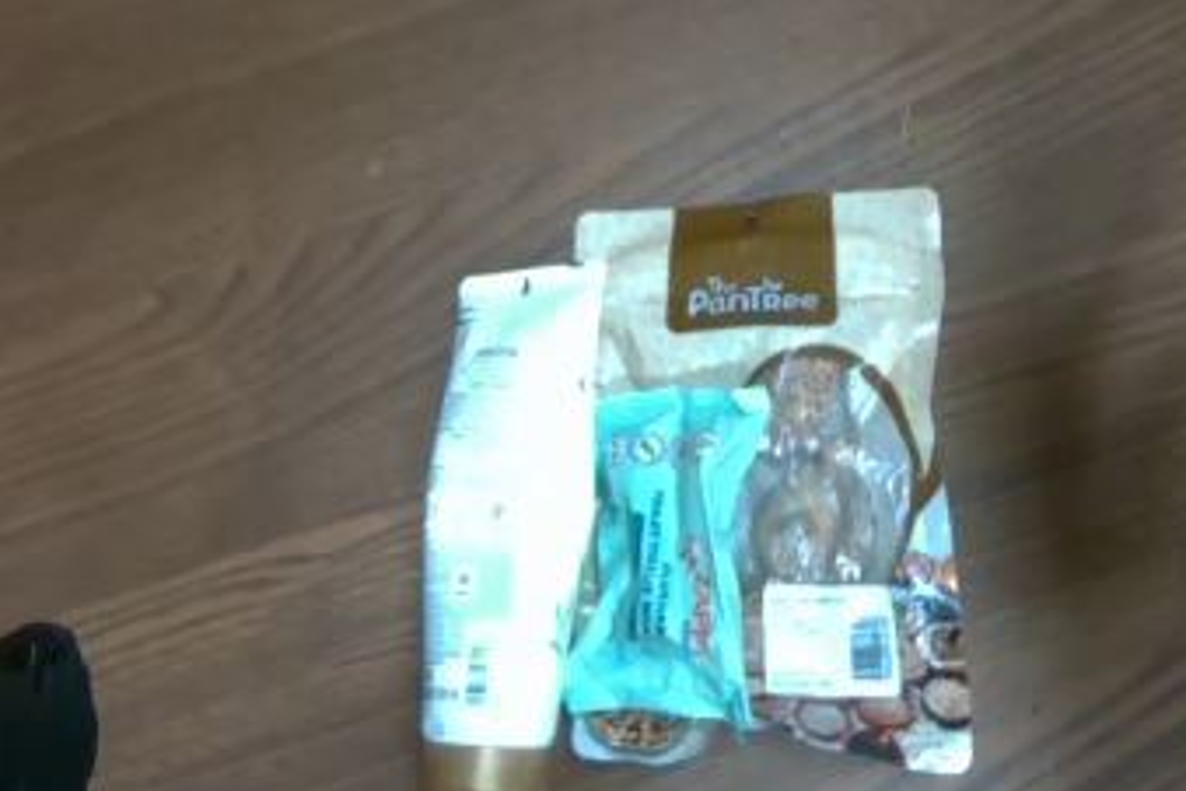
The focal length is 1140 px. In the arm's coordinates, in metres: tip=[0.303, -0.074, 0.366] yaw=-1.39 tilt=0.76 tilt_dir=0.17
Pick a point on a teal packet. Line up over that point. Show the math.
Teal packet: at (655, 659)
Going straight down, the gripper lands at: (653, 660)
Error right in the picture ≈ 0.001 m
Error up in the picture ≈ 0.000 m
Picture right, in the arm's axes = (cos(yaw), sin(yaw)) = (cos(-1.39), sin(-1.39)) = (0.180, -0.984)
Picture up, in the arm's axes = (-sin(yaw), cos(yaw)) = (0.984, 0.180)
Move = error right · picture right + error up · picture up = 0.001 · (0.180, -0.984) + 0.000 · (0.984, 0.180) = (0.000, -0.001) m
Target = tip + move = (0.303, -0.074) + (0.000, -0.001) = (0.303, -0.075) m
Distance to move = √(0.000² + (-0.001)²) = 0.001 m
Lined up already (within 0.02 m)? 0.001 < 0.02, so yes
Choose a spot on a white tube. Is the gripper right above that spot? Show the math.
White tube: at (509, 477)
Going straight down, the gripper lands at: (653, 660)
Error right in the picture ≈ -0.058 m
Error up in the picture ≈ 0.067 m
Picture right, in the arm's axes = (cos(yaw), sin(yaw)) = (cos(-1.39), sin(-1.39)) = (0.180, -0.984)
Picture up, in the arm's axes = (-sin(yaw), cos(yaw)) = (0.984, 0.180)
Move = error right · picture right + error up · picture up = -0.058 · (0.180, -0.984) + 0.067 · (0.984, 0.180) = (0.055, 0.069) m
Target = tip + move = (0.303, -0.074) + (0.055, 0.069) = (0.358, -0.005) m
Distance to move = √(0.055² + 0.069²) = 0.088 m
Lined up (within 0.02 m)? 0.088 ≥ 0.02, so no
